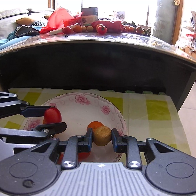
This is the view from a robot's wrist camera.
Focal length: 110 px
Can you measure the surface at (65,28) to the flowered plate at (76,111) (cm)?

27.3 cm

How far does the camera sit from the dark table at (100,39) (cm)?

20.4 cm

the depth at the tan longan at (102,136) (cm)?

12.6 cm

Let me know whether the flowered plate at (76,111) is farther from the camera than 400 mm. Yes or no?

no

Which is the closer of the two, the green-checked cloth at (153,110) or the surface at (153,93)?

the green-checked cloth at (153,110)

